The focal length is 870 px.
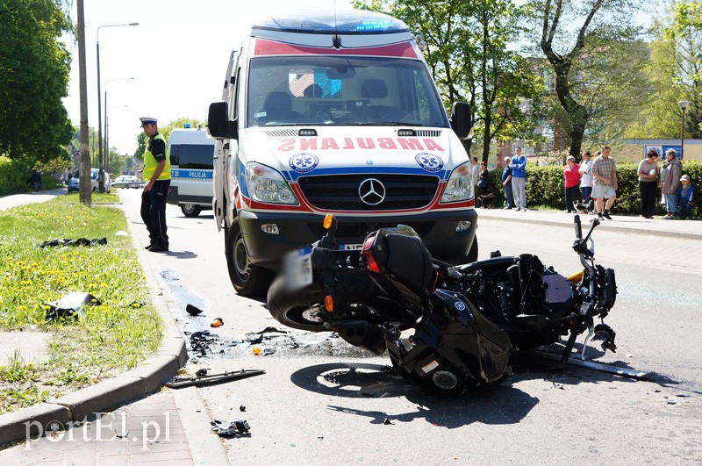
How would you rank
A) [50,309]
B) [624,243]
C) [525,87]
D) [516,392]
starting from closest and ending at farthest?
[516,392] < [50,309] < [624,243] < [525,87]

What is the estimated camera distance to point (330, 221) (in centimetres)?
508

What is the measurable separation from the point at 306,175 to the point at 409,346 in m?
2.56

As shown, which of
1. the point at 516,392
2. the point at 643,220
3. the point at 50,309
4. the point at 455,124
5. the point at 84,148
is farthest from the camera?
the point at 84,148

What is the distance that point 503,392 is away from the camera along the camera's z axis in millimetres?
5137

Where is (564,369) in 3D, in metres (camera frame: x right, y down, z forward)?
(1.39, 0.89, 5.70)

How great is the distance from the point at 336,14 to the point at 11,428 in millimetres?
6122

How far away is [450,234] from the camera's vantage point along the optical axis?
7.55m

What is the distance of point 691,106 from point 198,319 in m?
60.3

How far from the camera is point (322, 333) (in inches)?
275

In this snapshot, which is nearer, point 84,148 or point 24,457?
point 24,457

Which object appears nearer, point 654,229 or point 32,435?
point 32,435

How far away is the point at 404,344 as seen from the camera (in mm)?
5059

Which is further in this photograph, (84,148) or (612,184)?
(84,148)

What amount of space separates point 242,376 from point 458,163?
309 cm

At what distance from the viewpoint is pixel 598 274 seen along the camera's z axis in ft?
19.2

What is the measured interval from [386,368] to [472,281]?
2.62ft

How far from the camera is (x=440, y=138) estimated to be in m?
8.03

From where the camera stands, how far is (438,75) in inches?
1791

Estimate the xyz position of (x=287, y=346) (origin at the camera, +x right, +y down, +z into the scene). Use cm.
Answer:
(-47, 84, 648)

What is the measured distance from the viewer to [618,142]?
54281 mm

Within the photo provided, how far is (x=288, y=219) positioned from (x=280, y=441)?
10.4 feet

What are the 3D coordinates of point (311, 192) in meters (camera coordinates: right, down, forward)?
(-0.33, -0.33, 7.23)
